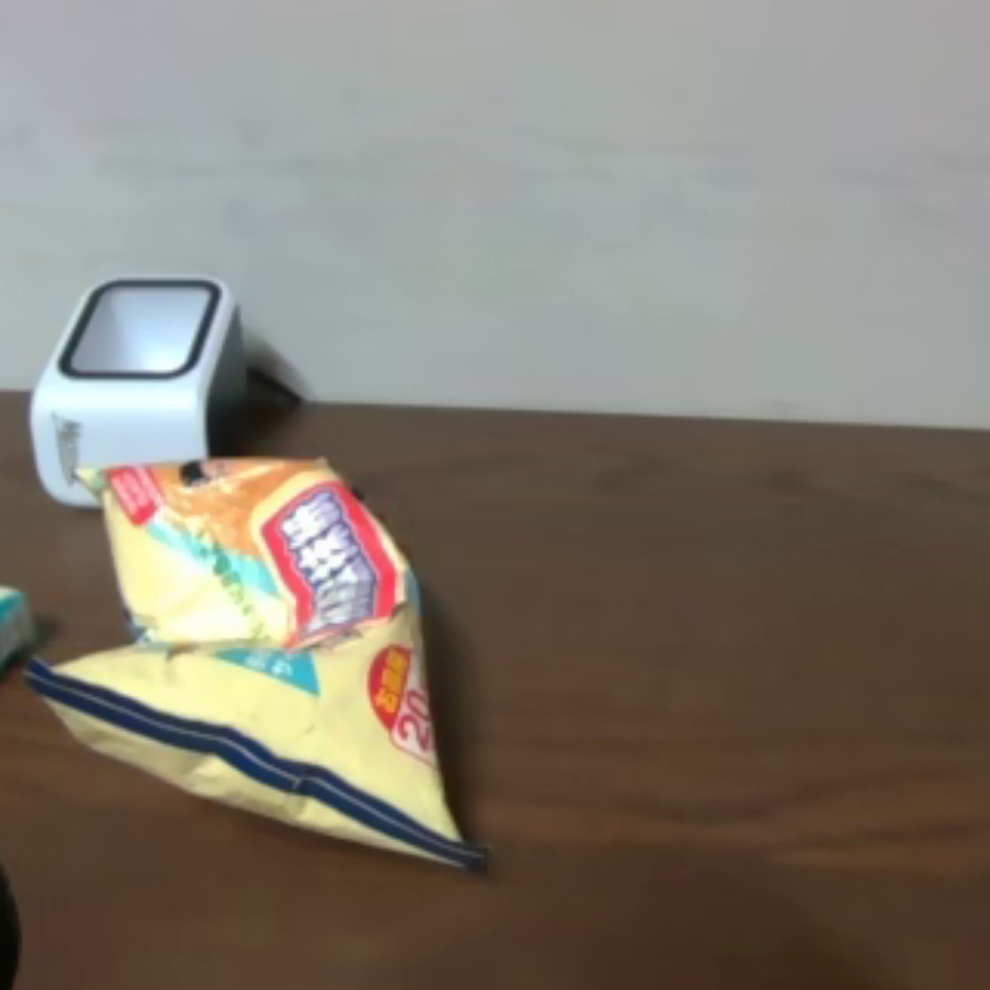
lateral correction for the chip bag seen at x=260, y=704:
left
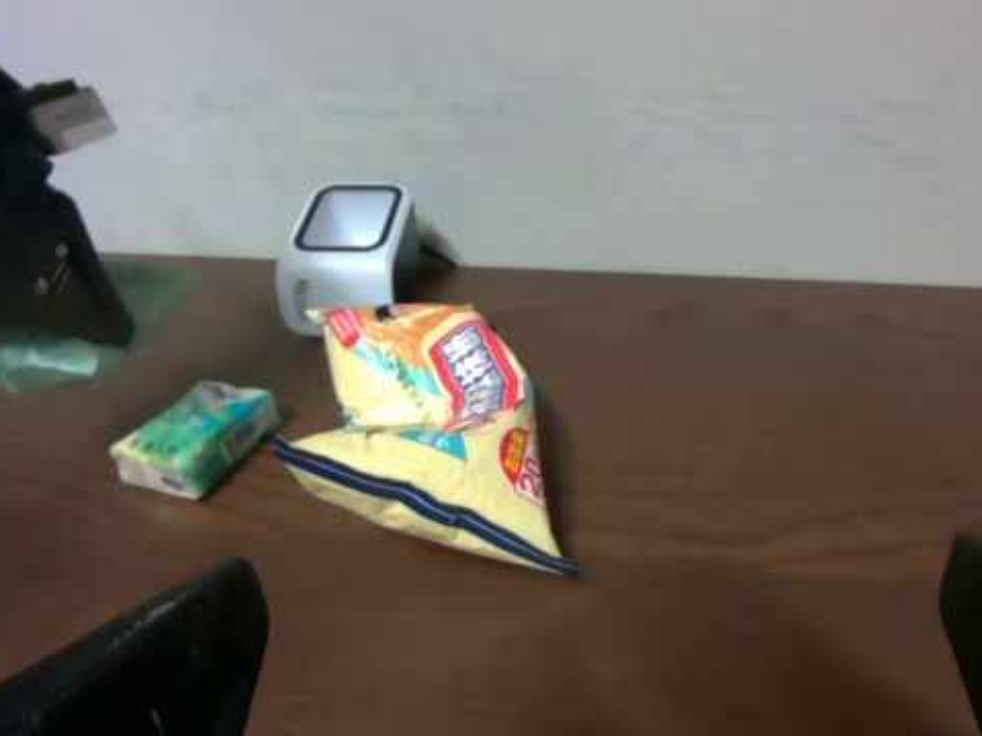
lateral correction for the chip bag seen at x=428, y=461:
left
